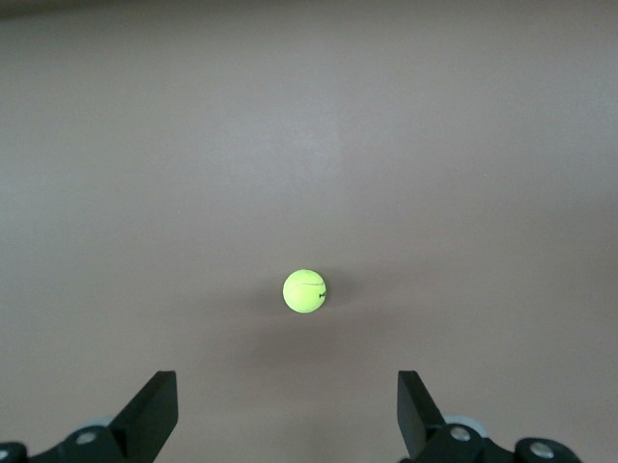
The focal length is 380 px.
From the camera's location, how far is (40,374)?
2.019ft

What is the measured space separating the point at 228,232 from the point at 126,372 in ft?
0.954

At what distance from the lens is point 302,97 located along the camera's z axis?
22.78 inches

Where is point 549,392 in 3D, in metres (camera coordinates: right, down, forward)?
(0.404, 0.266, 0.629)

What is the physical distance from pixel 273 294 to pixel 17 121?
1.581 feet

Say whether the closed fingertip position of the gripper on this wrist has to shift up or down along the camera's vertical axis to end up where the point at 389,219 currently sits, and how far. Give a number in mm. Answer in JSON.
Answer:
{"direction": "up", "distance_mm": 88}

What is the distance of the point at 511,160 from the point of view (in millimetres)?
592

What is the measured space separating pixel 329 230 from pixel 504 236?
0.932 feet

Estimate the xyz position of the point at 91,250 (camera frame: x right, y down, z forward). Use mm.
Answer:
(-355, 23, 597)

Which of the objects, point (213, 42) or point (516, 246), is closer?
point (213, 42)

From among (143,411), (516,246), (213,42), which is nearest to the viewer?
(143,411)

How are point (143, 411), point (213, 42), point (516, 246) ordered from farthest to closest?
1. point (516, 246)
2. point (213, 42)
3. point (143, 411)

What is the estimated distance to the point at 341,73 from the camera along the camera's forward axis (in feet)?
1.890

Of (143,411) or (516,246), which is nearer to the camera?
(143,411)

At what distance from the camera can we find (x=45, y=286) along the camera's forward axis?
602mm

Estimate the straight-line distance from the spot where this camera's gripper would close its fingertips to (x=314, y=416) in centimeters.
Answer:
52.4

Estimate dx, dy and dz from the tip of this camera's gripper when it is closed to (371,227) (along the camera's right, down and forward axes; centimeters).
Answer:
(10.5, -7.6, 43.6)

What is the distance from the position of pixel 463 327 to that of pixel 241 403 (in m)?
0.390

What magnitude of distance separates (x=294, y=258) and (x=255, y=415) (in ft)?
0.901

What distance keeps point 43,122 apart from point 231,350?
466mm

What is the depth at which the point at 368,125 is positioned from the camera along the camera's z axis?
0.584 meters

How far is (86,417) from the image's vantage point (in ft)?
2.043

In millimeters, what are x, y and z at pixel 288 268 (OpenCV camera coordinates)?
(-38, 53, 605)

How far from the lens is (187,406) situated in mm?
624

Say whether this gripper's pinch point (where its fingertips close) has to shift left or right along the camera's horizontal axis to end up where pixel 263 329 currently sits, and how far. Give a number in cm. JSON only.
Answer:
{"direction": "left", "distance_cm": 7.0}

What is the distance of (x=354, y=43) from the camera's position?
572 millimetres

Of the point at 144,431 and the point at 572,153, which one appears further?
the point at 572,153
